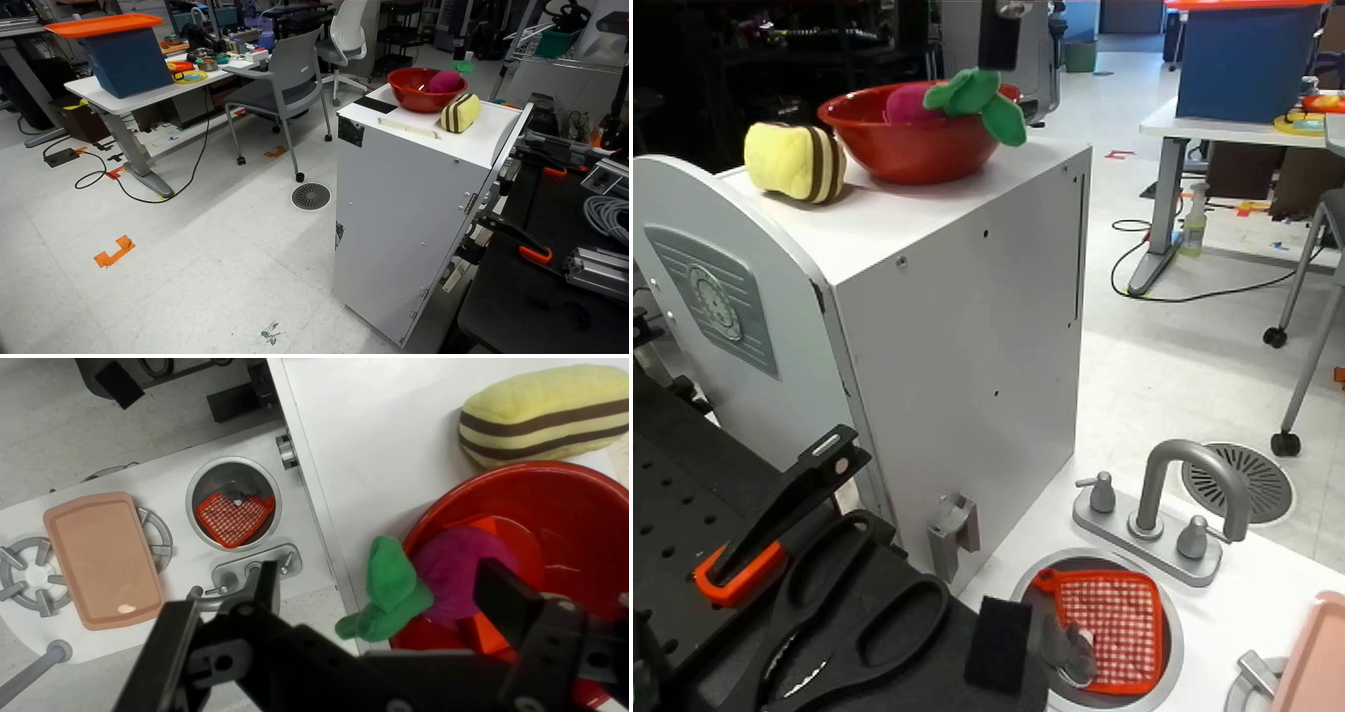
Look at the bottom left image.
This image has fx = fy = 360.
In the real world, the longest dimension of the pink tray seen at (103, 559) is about 23 centimeters.
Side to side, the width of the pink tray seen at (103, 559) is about 15 centimeters.
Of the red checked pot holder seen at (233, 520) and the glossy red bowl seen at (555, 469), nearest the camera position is the glossy red bowl.
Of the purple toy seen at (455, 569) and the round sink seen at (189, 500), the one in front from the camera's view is the purple toy.
